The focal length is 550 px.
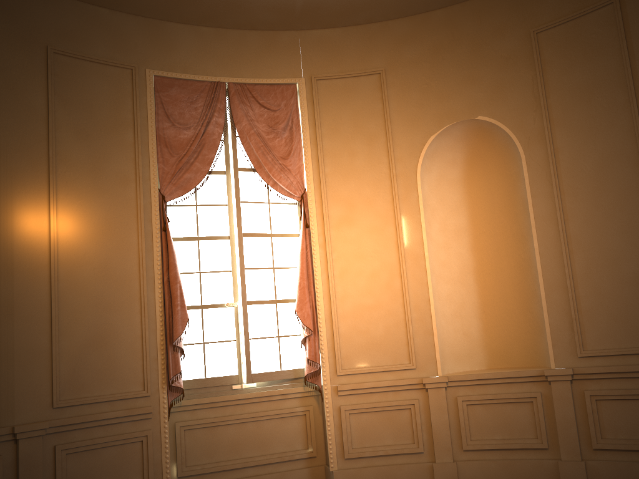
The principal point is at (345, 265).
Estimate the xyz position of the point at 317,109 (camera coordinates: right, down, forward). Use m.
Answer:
(-0.26, -1.47, 5.21)

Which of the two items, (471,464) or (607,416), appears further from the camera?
(471,464)

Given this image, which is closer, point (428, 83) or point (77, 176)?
point (77, 176)

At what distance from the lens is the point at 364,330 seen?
16.2ft

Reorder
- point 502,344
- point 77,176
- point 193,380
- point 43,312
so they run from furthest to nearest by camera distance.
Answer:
point 502,344, point 193,380, point 77,176, point 43,312

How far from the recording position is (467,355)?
16.9ft

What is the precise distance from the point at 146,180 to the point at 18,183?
3.12 ft

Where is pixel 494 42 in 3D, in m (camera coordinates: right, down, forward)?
(1.34, -2.00, 4.97)

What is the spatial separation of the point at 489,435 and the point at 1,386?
3727mm

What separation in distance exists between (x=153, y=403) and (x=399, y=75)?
11.9 feet

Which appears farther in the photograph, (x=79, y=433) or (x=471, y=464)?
(x=471, y=464)

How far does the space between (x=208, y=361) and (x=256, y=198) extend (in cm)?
154

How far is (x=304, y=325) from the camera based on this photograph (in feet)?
15.8

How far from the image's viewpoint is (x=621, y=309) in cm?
428

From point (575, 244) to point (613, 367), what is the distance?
1.00 meters

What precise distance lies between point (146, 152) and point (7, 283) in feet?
5.00

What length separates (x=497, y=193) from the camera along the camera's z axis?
5242mm

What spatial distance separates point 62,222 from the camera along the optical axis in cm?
426

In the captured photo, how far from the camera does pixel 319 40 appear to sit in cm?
533

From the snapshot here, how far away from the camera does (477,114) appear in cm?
497

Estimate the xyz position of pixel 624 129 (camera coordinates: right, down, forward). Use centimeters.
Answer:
(218, -106, 433)

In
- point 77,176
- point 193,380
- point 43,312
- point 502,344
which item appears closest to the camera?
point 43,312

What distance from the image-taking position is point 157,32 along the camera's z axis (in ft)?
16.2
